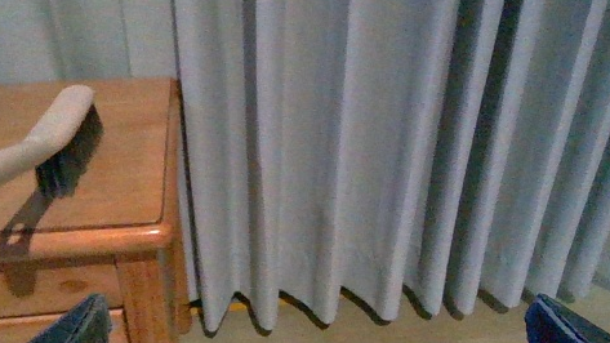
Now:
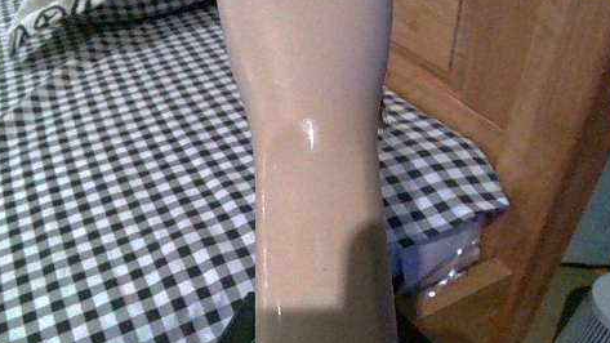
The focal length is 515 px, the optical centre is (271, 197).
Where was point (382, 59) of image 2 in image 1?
moved
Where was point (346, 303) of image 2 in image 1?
moved
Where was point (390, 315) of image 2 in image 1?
on the gripper
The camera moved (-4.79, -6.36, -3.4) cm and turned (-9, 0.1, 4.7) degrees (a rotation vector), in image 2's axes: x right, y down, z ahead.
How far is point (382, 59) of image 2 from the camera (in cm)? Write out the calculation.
Same point in image 1: it moved, so can't triangulate
Estimated depth ≈ 9.9 cm
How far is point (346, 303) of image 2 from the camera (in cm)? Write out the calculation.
Same point in image 1: it moved, so can't triangulate
Estimated depth ≈ 7.7 cm
